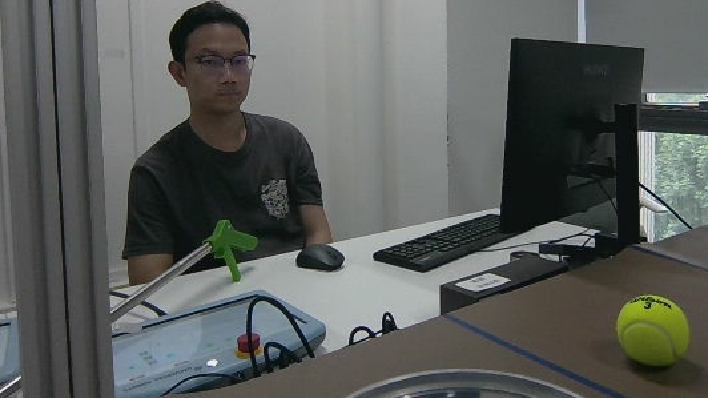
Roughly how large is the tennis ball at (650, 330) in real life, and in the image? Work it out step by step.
True span ≈ 6.8 cm
Edge pixels: (616, 330), (688, 330)
Apparent span = 688 - 616 = 72 px
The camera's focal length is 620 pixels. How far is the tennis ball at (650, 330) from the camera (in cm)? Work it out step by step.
Depth = focal length × true span / apparent span = 620 × 6.8 / 72 = 58.6 cm
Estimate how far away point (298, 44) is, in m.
2.653
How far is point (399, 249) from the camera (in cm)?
131.4
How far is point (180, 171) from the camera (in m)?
1.431
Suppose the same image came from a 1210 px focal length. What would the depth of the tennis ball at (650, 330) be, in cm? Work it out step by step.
Depth = focal length × true span / apparent span = 1210 × 6.8 / 72 = 114.3 cm
